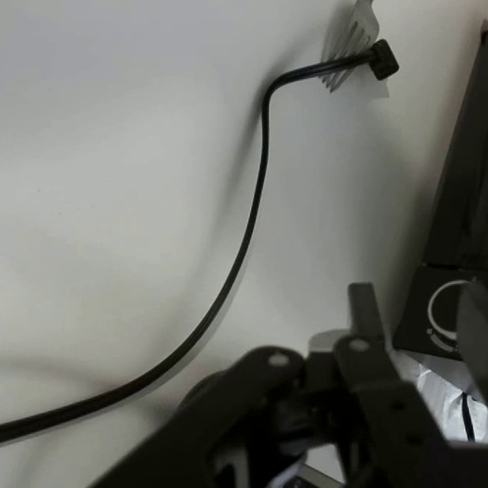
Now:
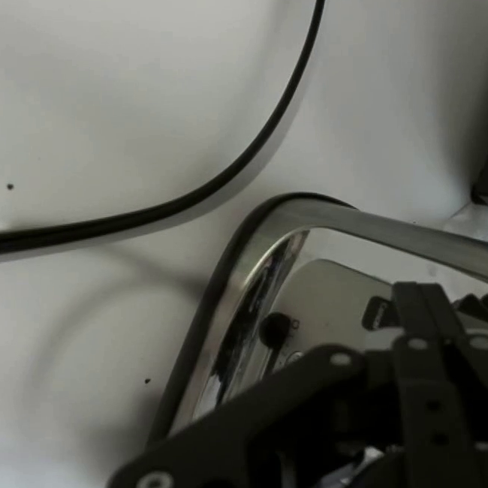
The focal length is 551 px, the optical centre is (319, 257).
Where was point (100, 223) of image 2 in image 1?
[63, 410]
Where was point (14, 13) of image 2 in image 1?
[7, 252]
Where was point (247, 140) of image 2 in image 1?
[193, 324]
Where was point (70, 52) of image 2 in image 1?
[50, 275]
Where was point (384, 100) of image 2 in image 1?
[312, 275]
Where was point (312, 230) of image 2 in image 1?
hidden
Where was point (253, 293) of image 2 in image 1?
hidden
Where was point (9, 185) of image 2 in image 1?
out of view
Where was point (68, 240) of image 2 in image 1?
[35, 428]
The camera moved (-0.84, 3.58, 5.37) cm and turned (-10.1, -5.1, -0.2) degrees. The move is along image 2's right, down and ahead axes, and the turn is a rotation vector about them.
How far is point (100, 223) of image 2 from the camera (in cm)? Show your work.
Same point in image 1: (63, 410)
Lens distortion: small
Corrected for the turn = (63, 410) rotated by (10.1, 5.1, 0.2) degrees = (127, 305)
Shift in y = 305 - 223 = 82 px
Pixels from centre = 305 - 257 = 48 px
Depth = (focal length · move down - pixels from centre · move ahead) / shift = (551 · 3.58 - 48 · 5.37) / 82 = (1972.58 - 257.76) / 82 = 1714.82 / 82 = 20.9 cm
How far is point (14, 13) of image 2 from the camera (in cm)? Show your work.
Same point in image 1: (7, 252)
Lens distortion: small
Corrected for the turn = (7, 252) rotated by (10.1, 5.1, 0.2) degrees = (64, 155)
Shift in y = 155 - 13 = 142 px
Pixels from centre = 155 - 257 = -102 px
Depth = (focal length · move down - pixels from centre · move ahead) / shift = (551 · 3.58 - (-102) · 5.37) / 142 = (1972.58 - (-547.74)) / 142 = 2520.32 / 142 = 17.7 cm
